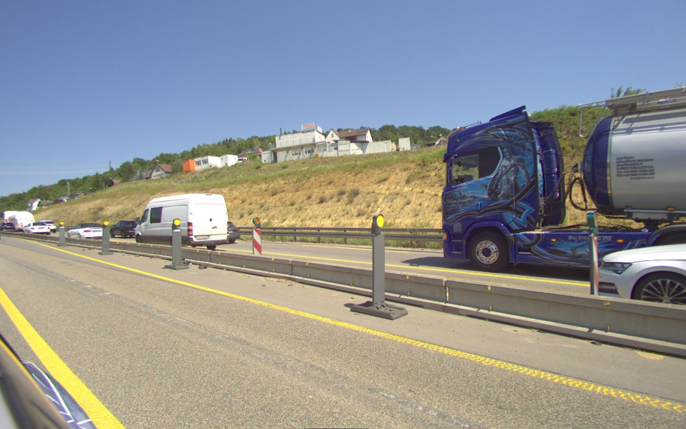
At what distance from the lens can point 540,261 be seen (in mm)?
8322

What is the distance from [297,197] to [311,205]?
307 centimetres

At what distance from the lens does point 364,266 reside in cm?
1084

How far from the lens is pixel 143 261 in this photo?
1301cm

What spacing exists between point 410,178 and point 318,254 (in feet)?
44.5

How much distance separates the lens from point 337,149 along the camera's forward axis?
72.0 m

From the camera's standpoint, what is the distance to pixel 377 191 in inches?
1055

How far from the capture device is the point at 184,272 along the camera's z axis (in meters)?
10.3

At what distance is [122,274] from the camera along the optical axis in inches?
389

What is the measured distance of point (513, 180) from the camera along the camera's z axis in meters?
8.77

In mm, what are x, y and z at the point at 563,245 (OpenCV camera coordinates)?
(5049, 701, 7954)

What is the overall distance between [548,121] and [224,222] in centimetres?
1254

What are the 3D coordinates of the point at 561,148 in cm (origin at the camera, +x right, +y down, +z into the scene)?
(508, -142, 810)

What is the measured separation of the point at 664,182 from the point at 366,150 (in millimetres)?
65062

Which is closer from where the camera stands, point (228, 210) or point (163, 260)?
point (163, 260)

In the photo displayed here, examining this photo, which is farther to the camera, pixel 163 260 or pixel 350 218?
pixel 350 218

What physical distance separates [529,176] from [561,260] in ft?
6.57

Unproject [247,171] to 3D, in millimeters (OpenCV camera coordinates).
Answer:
(-16832, -7530, 66523)

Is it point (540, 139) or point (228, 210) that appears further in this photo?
point (228, 210)

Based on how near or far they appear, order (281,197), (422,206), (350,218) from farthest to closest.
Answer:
1. (281,197)
2. (350,218)
3. (422,206)

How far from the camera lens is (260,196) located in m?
37.2

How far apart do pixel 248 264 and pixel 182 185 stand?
59.7 m

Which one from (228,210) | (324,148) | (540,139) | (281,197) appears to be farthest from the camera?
(324,148)
